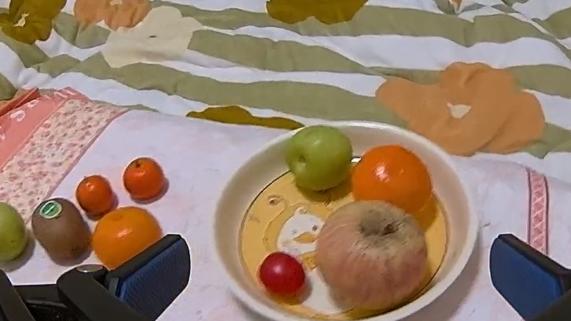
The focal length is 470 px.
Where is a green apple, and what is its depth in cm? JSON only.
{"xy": [318, 158], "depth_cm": 37.2}
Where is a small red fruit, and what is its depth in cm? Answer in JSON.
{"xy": [282, 275], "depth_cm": 30.7}
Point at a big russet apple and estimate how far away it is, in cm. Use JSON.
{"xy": [372, 254], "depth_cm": 26.9}
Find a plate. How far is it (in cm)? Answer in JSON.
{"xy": [228, 239], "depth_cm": 34.8}
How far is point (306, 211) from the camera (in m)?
0.382
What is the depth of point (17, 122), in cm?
51.8
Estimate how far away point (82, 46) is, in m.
1.060
